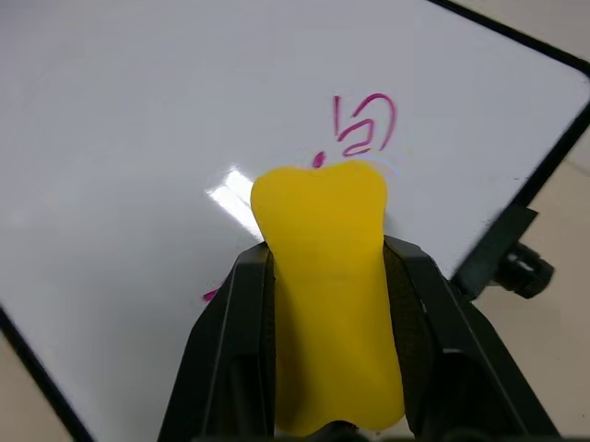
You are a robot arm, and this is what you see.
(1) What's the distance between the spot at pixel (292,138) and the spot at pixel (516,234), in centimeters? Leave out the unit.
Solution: 7.7
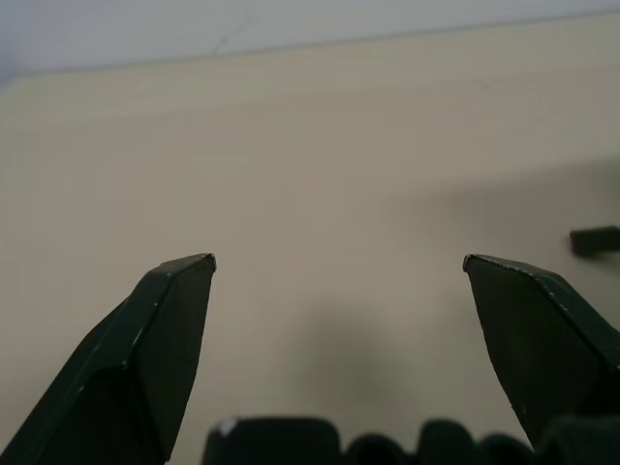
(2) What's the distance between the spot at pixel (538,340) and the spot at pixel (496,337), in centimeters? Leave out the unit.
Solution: 1.5
